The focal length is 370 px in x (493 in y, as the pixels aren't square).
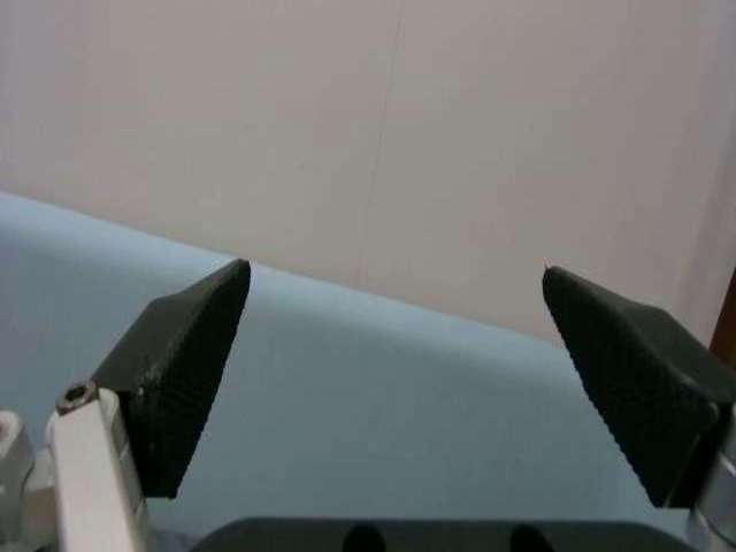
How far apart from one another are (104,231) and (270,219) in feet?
1.31

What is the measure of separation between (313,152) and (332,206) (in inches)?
3.48

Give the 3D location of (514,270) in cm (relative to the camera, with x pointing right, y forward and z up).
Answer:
(32.4, 80.1, 1.2)

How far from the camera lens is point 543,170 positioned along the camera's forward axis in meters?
0.77

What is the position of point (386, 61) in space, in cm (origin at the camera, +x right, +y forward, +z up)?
(4.3, 71.0, 31.0)

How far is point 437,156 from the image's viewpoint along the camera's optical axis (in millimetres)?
754

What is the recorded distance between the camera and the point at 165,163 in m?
0.70

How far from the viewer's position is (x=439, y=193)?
768mm

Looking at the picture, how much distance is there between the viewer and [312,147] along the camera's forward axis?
2.396 feet

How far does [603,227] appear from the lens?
2.602 ft

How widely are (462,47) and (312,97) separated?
30.0 centimetres

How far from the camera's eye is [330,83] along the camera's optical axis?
0.71 meters

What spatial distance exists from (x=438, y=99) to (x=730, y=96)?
1.974 ft

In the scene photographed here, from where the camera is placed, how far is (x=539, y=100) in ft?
2.44

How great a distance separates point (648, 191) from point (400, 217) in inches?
20.81

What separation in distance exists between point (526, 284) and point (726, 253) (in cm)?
44.9

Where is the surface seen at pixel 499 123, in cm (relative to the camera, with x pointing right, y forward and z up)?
(27.3, 74.7, 23.3)

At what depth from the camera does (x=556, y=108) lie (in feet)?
2.45
